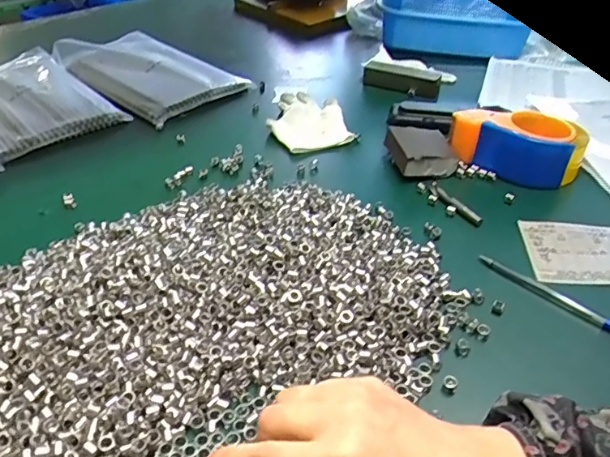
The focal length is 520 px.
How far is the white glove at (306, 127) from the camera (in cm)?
72.0
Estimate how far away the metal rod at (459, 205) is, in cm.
55.9
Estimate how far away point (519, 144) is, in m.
0.56
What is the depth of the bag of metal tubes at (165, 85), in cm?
85.1
